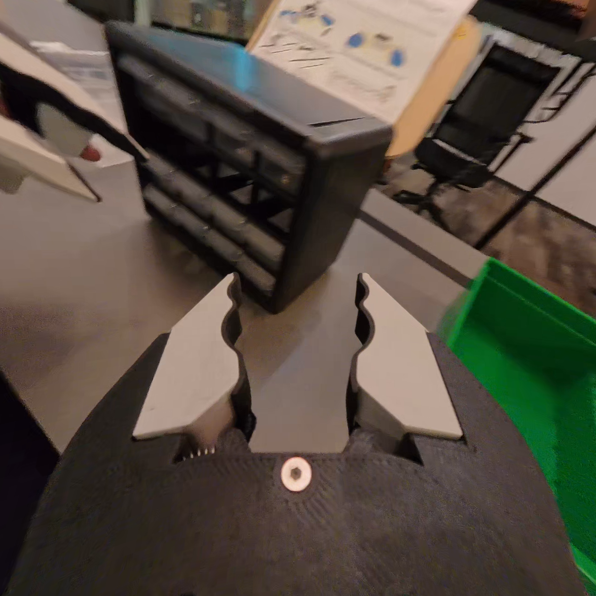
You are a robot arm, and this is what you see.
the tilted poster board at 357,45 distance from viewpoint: 0.408 metres
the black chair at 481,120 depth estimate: 1.719 metres
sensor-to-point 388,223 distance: 0.587 metres
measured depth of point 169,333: 0.090 metres
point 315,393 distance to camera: 0.287 metres
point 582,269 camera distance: 2.429 metres
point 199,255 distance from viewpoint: 0.366 metres
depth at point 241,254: 0.315 metres
